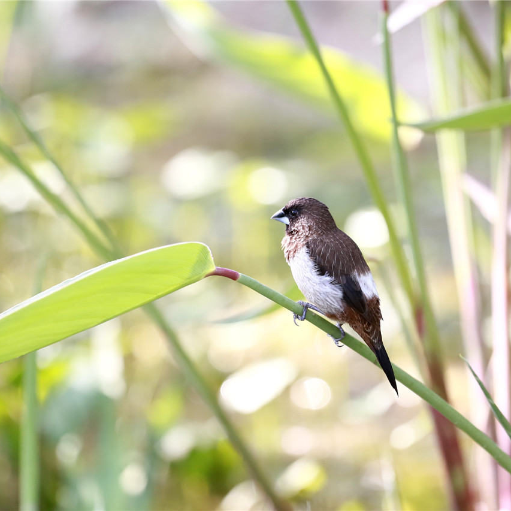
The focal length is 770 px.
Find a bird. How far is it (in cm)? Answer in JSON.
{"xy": [332, 274], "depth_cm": 35.2}
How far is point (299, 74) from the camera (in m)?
0.57
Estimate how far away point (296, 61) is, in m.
0.56
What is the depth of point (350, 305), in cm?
35.2
